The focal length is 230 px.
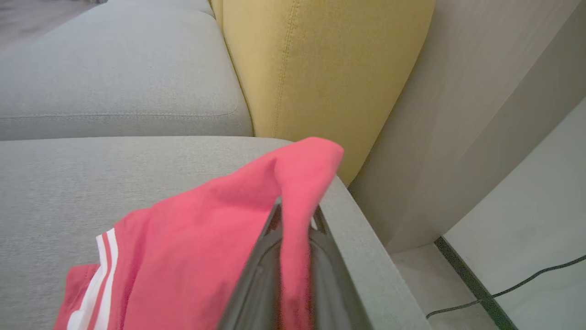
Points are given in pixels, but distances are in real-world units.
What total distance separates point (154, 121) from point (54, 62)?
27.9 cm

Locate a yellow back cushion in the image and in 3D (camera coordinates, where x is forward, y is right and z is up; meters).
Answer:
[320,68], at (0.400, 0.048, 0.204)

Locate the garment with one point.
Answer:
[206, 239]

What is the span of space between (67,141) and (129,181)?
136 millimetres

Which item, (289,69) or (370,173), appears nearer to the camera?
(289,69)

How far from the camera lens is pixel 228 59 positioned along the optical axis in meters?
0.743

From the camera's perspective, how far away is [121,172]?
0.851 ft

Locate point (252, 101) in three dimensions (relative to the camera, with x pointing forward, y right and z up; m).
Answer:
(0.540, -0.097, 0.195)

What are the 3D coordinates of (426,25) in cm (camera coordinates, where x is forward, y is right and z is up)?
(40.0, 24.3, 28.8)

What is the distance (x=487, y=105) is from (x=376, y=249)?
1.120 ft

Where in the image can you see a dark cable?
[503, 290]

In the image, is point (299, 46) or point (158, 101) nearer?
point (299, 46)

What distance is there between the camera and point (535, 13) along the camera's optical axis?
0.288 meters

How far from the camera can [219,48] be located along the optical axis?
76.6cm

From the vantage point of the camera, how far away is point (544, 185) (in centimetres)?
50.9

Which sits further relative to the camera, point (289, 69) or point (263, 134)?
point (263, 134)

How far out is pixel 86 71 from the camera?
0.447m

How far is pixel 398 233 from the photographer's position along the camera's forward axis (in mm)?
626

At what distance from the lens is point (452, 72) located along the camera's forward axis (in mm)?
405

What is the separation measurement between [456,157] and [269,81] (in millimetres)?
399
